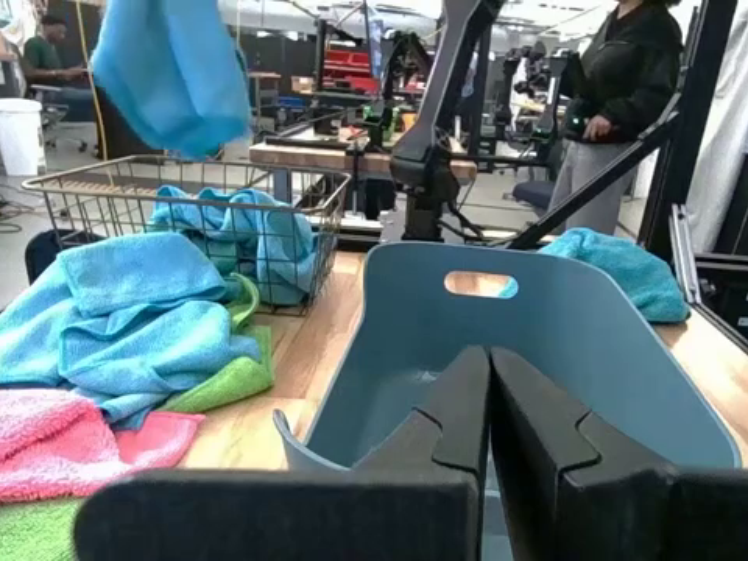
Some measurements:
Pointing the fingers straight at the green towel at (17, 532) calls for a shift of 0.208 meters left and 0.131 meters down.
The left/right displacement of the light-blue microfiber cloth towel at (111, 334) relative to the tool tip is 0.280 meters left.
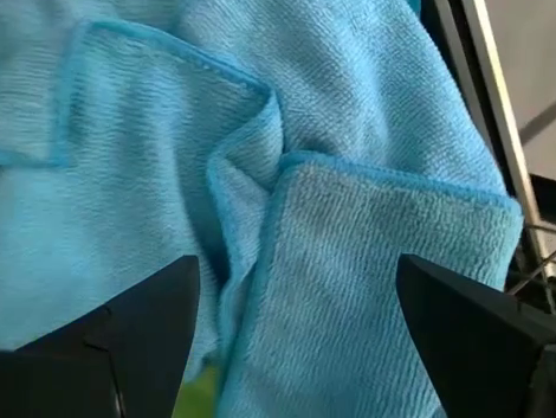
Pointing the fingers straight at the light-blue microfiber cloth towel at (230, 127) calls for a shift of 0.023 meters left and 0.034 meters up.
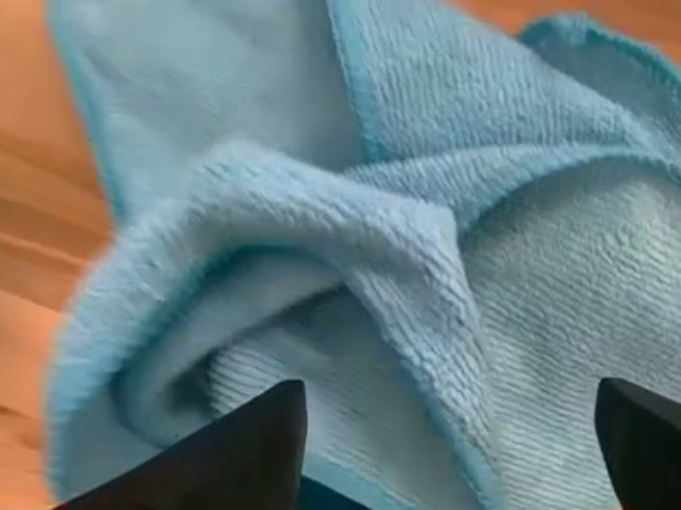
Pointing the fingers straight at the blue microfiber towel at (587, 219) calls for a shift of 0.041 meters right and 0.024 meters up.
